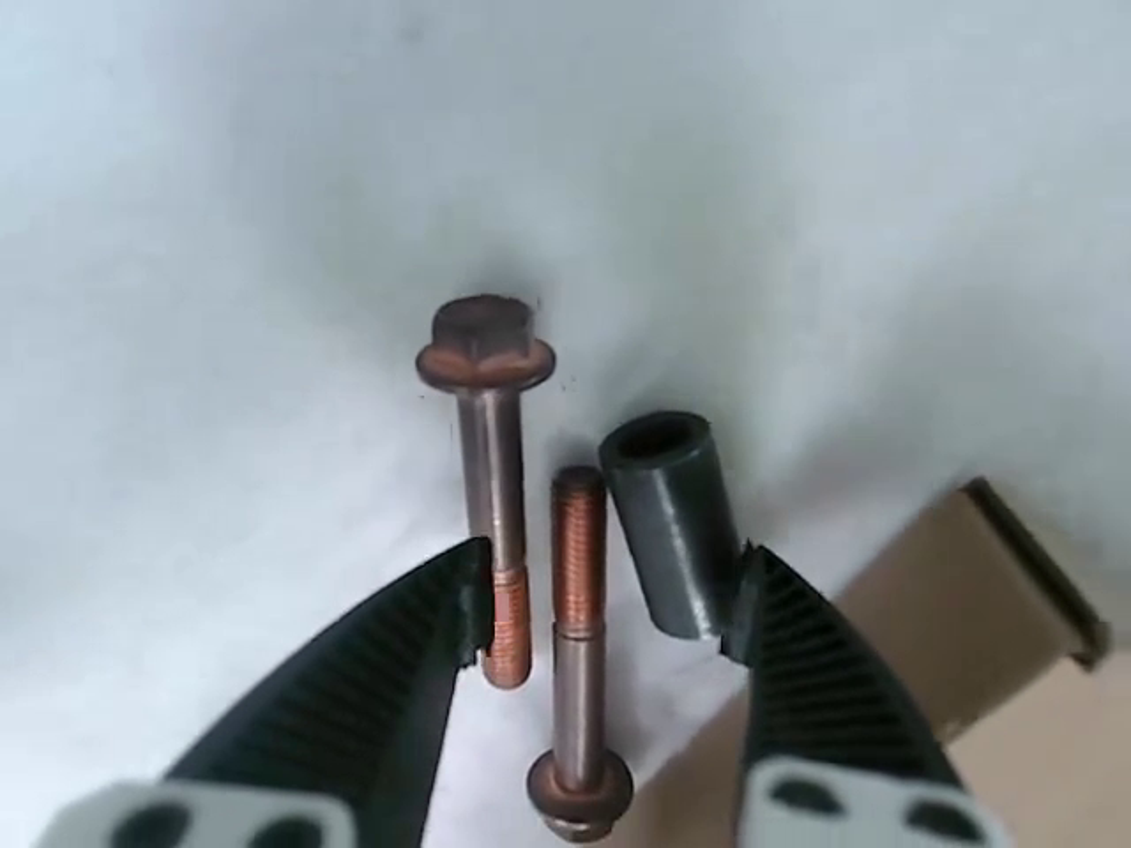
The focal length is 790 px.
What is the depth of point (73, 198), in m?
0.120
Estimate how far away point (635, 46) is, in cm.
10.5
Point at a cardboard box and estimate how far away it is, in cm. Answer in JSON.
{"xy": [964, 573], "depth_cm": 13.8}
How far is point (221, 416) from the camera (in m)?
0.138
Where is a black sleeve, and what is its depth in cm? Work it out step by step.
Position in the image: (672, 520)
Edges: (633, 560), (734, 526)
Size in the image = sqrt((734 - 633)^2 + (560 - 526)^2) = 107 px
Real size ≈ 1.8 cm
Distance from the camera = focal length * real size / size in the image = 790 * 1.8 / 107 = 13.3 cm
